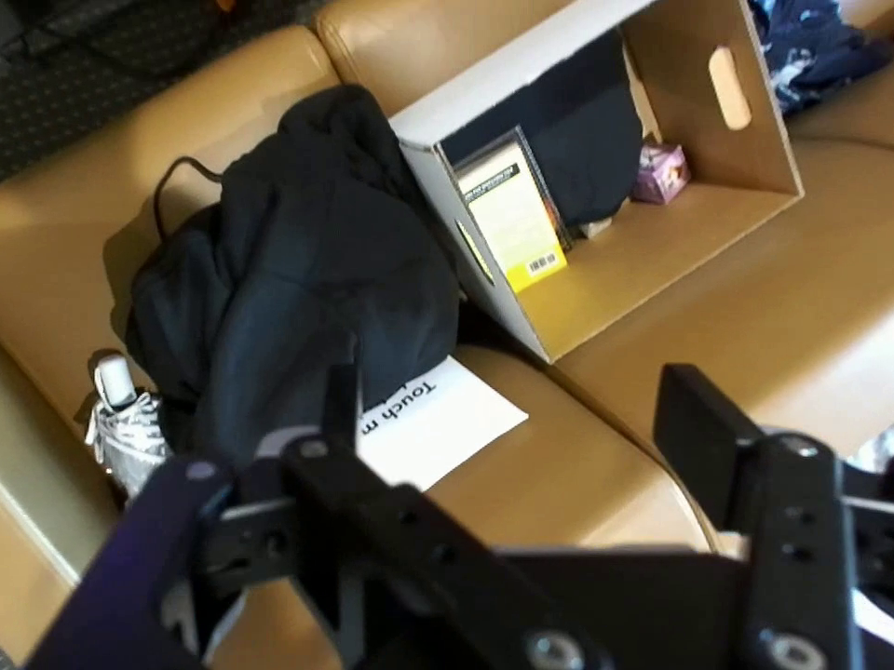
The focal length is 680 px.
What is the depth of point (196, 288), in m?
0.775
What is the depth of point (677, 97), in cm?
94.6
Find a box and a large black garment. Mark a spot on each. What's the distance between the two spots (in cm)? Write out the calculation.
Box: pixel (706, 105), depth ≈ 90.5 cm
Large black garment: pixel (296, 282), depth ≈ 81.2 cm
Difference across the image ≈ 58.3 cm
Depth difference = 90.5 − 81.2 = 9.3 cm
Distance = √(difference across the image² + depth difference²) = √(58.3² + 9.3²) = 59.0 cm
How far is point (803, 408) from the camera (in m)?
0.748
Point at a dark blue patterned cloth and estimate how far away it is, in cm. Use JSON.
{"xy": [821, 54], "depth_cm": 113.9}
